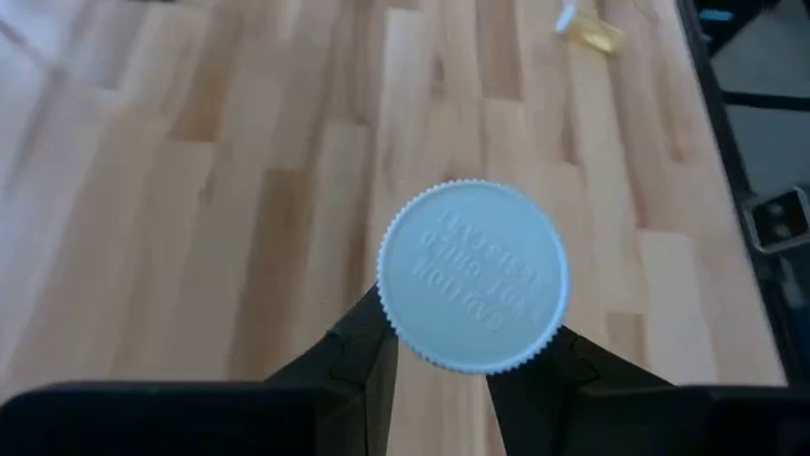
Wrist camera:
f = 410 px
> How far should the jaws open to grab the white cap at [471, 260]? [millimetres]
29 mm
